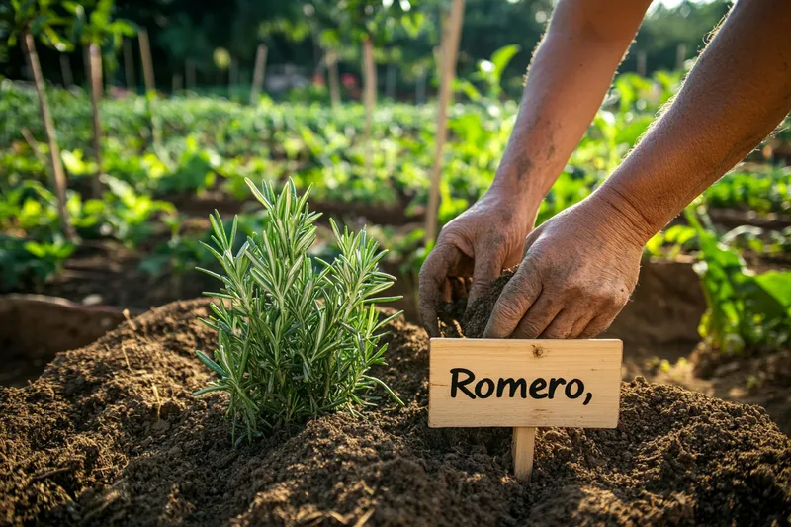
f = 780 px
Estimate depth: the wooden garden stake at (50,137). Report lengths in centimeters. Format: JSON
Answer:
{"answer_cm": 273.9}
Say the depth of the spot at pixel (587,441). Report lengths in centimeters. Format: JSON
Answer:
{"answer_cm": 112.0}
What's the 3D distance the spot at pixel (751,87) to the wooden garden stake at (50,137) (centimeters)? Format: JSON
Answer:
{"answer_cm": 242.5}
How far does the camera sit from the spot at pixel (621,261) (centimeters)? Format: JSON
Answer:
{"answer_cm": 107.4}
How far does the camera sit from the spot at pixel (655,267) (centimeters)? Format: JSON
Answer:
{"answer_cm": 252.0}
